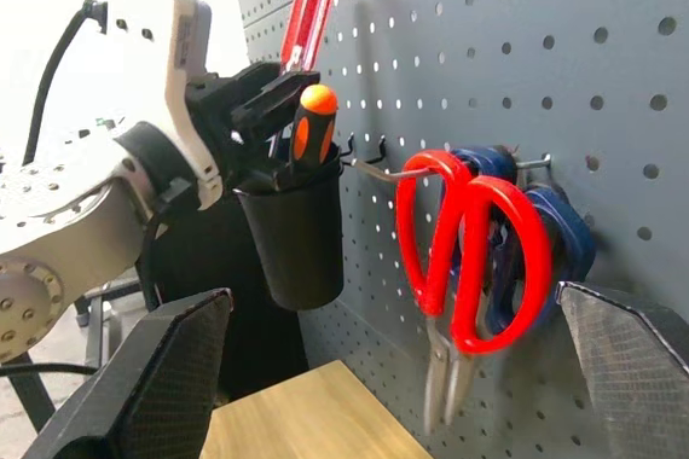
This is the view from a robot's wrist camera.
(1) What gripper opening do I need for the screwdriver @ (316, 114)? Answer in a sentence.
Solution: The real-world width of the screwdriver @ (316, 114) is close to 23 mm.
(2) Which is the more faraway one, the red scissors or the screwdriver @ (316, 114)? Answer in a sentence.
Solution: Between the red scissors and the screwdriver @ (316, 114), the object deeper in the scene is the screwdriver.
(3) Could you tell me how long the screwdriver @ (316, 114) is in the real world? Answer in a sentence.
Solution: Based on the photo, the length of the screwdriver @ (316, 114) is estimated at 50 mm.
